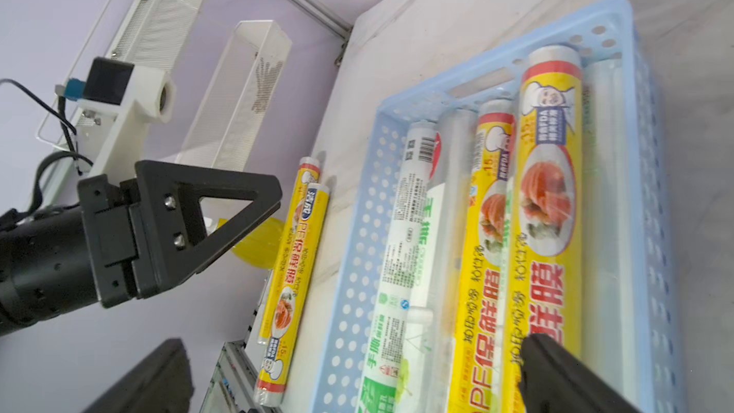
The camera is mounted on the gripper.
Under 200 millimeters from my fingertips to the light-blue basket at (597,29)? No
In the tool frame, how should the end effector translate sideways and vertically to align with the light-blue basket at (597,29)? 167 millimeters to the right and 54 millimeters up
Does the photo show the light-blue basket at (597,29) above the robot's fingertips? Yes
